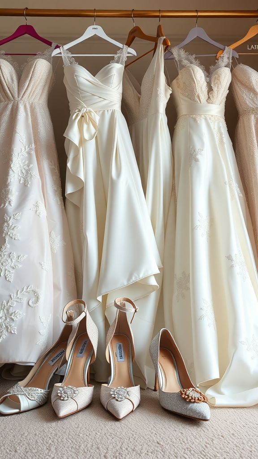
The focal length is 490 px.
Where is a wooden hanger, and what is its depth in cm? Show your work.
Position in the image: (146, 37)
Edges: (125, 43), (163, 33)
Size in pixels = √((163 - 125)² + (43 - 33)²) = 39 px
Physical size ≈ 20.8 cm
Depth = focal length · physical size / size in pixels = 490 · 20.8 / 39 = 261.3 cm
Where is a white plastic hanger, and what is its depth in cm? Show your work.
Position in the image: (91, 33)
Edges: (53, 50), (131, 48)
Size in pixels = √((131 - 53)² + (50 - 48)²) = 78 px
Physical size ≈ 40.0 cm
Depth = focal length · physical size / size in pixels = 490 · 40.0 / 78 = 251.3 cm
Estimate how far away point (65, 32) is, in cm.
296.9
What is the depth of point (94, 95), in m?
2.423
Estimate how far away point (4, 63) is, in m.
2.512
